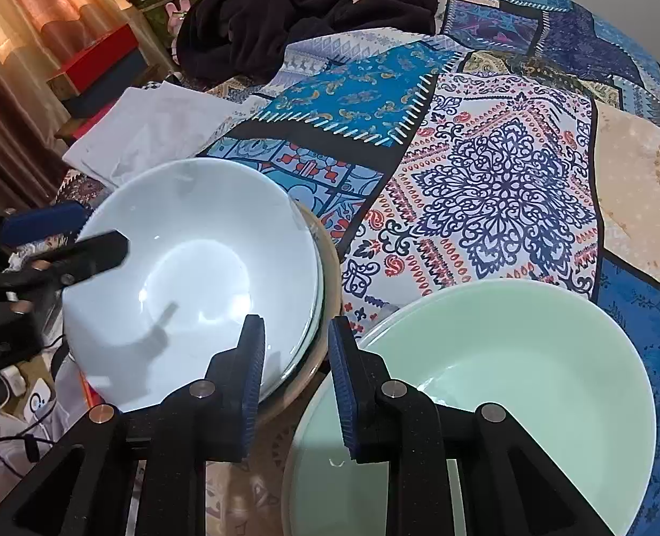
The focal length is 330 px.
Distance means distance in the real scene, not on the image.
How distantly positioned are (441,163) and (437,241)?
73 mm

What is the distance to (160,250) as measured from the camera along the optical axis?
156 millimetres

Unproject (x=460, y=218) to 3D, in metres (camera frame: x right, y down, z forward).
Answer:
(0.080, -0.029, 0.188)

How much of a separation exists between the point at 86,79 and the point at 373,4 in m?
0.720

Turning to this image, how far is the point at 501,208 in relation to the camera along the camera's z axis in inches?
7.18

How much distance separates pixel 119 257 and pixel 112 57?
871 millimetres

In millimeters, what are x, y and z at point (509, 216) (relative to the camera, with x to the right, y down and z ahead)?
(108, -29, 176)

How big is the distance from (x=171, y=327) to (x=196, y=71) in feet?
2.392

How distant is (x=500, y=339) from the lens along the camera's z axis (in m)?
0.139

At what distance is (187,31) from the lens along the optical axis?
1.880ft

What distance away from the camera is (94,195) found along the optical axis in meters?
0.449

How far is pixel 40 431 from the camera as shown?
0.323m

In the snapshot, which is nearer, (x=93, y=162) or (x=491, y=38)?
(x=491, y=38)

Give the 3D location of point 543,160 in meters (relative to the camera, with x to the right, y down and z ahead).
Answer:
(0.158, -0.074, 0.194)

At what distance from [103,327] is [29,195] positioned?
155.0 cm

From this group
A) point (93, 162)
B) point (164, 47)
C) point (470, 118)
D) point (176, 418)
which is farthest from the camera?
point (164, 47)

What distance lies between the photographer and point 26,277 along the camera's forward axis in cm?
9.3

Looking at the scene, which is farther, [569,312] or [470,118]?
[470,118]

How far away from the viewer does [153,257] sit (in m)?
0.155

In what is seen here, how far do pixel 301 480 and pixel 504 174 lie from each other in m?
0.212

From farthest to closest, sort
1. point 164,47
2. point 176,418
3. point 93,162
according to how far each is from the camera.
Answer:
1. point 164,47
2. point 93,162
3. point 176,418

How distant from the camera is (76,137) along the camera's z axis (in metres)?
0.558

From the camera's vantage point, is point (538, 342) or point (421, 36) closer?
point (538, 342)
